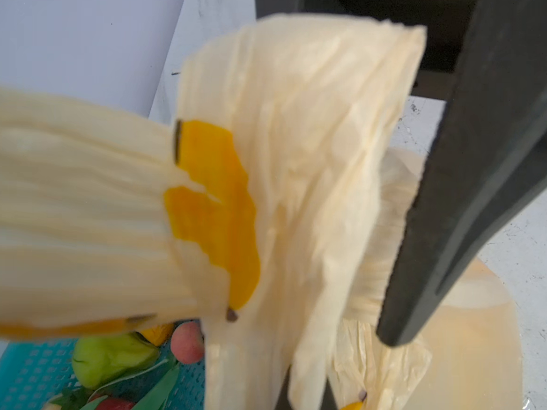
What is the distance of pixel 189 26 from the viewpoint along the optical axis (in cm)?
55.1

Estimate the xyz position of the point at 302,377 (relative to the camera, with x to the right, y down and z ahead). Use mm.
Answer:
(7, 35, 69)

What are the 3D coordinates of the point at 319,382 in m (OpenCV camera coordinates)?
(0.010, 0.037, 0.069)

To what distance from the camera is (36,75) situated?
1.383ft

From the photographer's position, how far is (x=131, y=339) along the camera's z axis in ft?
1.296

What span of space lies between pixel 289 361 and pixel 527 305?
296 millimetres

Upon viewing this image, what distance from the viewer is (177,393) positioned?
15.29 inches

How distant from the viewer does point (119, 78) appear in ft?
1.676

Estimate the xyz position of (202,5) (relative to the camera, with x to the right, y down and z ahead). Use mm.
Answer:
(-117, -316, 550)

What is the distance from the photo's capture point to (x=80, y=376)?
37.6 centimetres

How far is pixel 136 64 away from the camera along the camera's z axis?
1.748 ft

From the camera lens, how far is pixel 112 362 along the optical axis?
37.8 centimetres

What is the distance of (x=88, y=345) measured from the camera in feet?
1.246
